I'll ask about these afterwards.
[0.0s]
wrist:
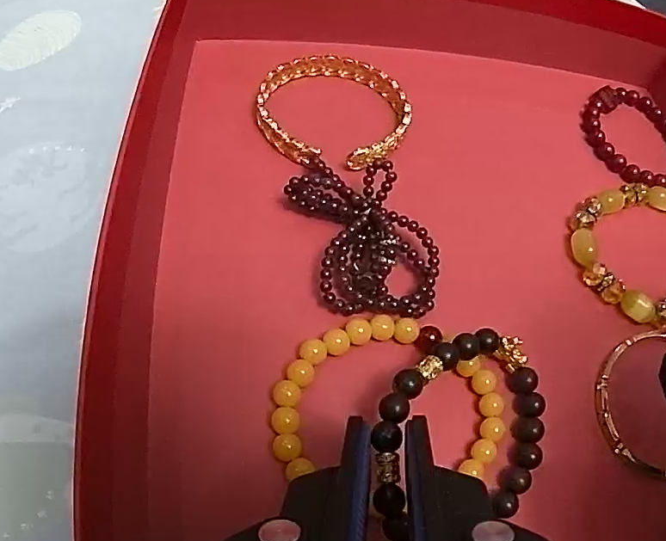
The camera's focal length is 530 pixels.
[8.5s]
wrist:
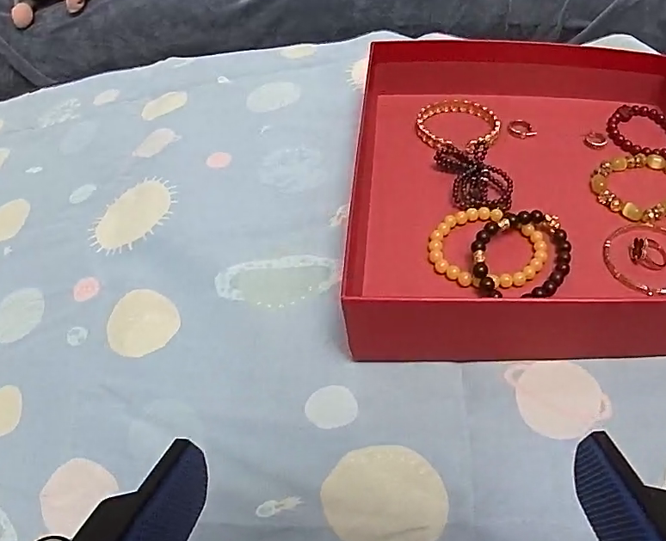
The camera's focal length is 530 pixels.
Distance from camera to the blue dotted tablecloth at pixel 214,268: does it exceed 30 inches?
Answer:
no
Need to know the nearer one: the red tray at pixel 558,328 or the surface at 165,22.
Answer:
red tray at pixel 558,328
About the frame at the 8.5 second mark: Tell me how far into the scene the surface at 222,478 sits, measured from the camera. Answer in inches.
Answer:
8.8
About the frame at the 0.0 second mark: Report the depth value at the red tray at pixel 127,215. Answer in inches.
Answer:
5.0
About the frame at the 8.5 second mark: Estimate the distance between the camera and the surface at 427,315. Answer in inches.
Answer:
8.5
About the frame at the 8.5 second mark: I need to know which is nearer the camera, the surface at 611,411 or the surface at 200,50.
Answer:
surface at 611,411
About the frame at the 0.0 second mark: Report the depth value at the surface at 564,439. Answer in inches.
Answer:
5.7
